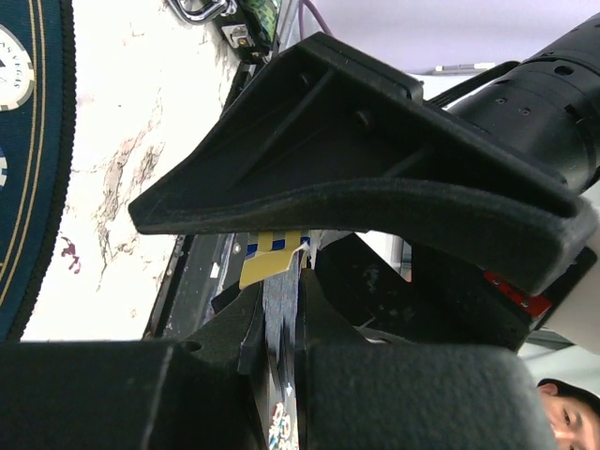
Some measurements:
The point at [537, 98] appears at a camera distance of 0.12 m.
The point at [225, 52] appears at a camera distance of 0.37 m.
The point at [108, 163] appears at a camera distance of 0.24 m.
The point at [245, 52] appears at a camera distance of 0.37 m.
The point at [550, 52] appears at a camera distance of 0.14 m.
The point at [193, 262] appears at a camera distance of 0.35 m.
